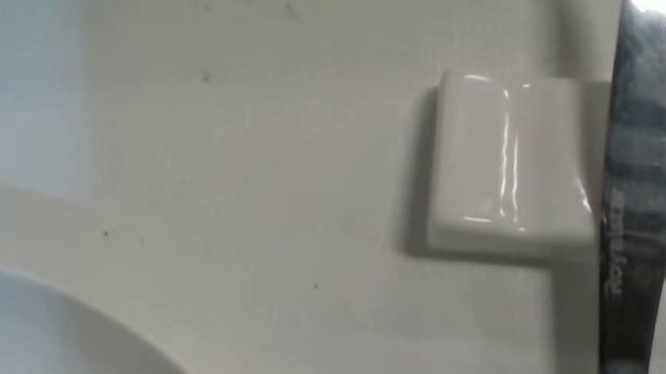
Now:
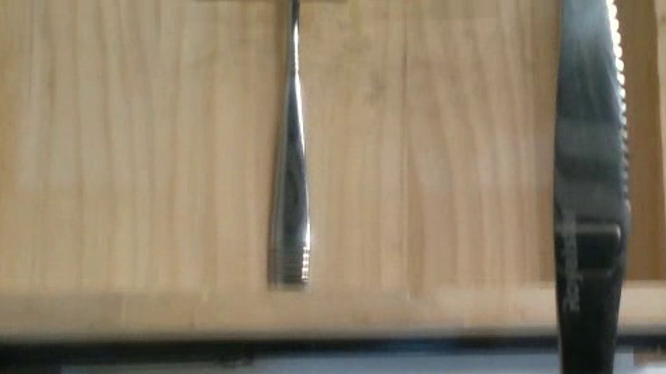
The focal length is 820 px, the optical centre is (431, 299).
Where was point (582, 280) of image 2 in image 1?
moved
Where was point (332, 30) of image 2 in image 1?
out of view
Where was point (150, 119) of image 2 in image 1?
out of view
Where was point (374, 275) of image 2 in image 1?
out of view
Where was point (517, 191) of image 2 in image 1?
out of view
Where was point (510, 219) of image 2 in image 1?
out of view
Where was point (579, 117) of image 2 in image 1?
moved
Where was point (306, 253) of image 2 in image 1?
out of view
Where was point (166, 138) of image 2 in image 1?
out of view
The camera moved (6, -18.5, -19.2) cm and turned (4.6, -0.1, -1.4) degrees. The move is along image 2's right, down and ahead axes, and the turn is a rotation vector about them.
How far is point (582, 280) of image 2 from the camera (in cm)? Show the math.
Match in image 1: it moved, so can't triangulate
Estimated depth ≈ 16.1 cm
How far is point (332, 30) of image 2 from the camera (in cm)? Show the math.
Match in image 1: out of view, so can't triangulate
Estimated depth ≈ 43.1 cm
